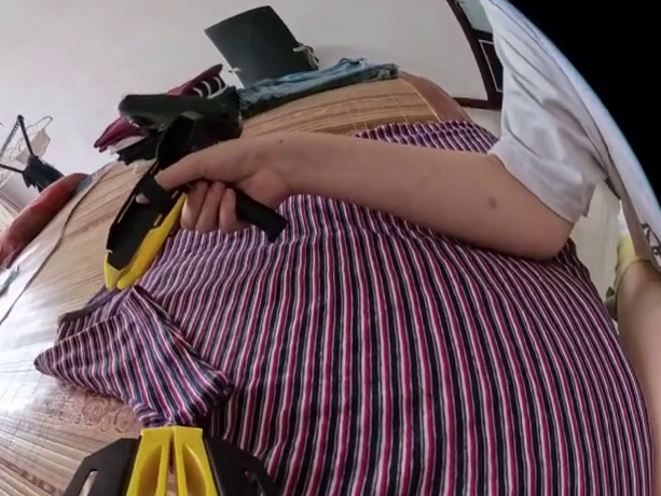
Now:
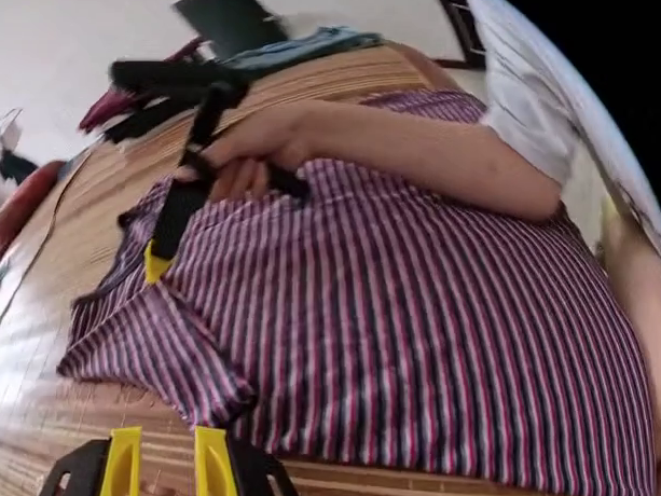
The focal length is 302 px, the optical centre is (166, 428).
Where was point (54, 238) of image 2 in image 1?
[61, 250]
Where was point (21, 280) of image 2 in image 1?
[25, 287]
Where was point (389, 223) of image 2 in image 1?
[372, 258]
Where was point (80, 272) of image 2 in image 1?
[82, 286]
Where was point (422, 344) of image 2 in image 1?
[386, 390]
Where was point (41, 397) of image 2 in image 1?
[20, 405]
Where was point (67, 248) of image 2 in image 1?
[71, 261]
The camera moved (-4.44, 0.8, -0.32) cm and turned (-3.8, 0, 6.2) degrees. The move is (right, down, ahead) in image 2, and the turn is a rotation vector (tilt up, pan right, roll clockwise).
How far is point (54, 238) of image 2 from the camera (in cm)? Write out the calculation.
Same point in image 1: (61, 250)
Lens distortion: too large to triangulate
Estimated depth ~ 82.0 cm
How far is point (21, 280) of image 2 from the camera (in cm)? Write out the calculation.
Same point in image 1: (25, 287)
Lens distortion: too large to triangulate
Estimated depth ~ 85.9 cm
